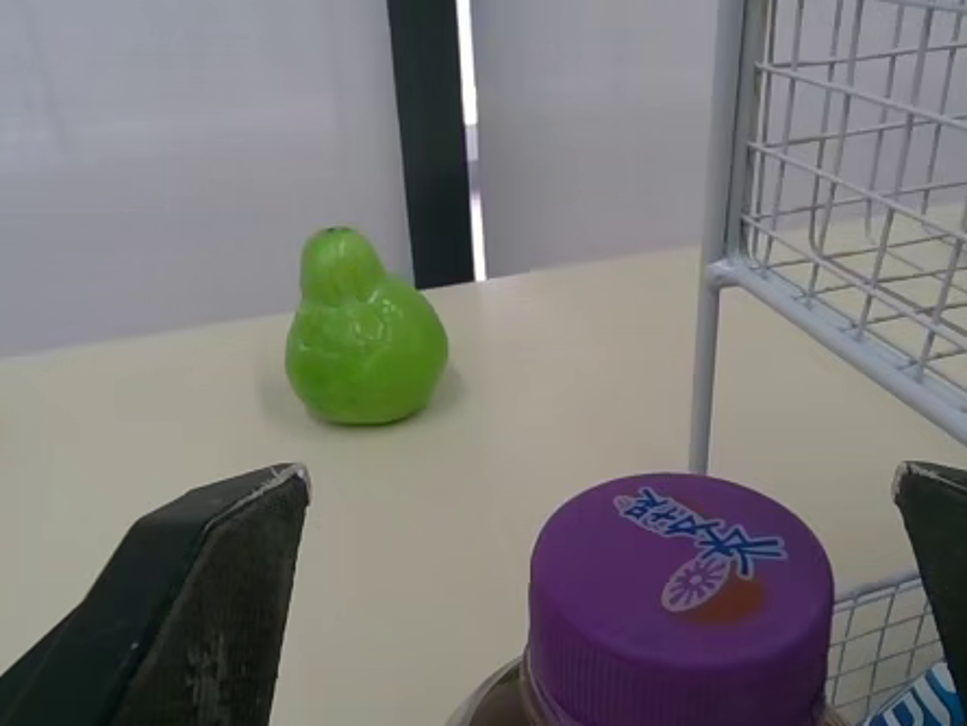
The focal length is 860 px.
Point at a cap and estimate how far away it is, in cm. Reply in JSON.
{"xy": [683, 592], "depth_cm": 7.1}
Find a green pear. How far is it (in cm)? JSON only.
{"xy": [368, 342], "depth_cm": 37.4}
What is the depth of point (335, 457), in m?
0.38
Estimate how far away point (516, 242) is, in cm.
68.9
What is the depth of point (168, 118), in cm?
58.0
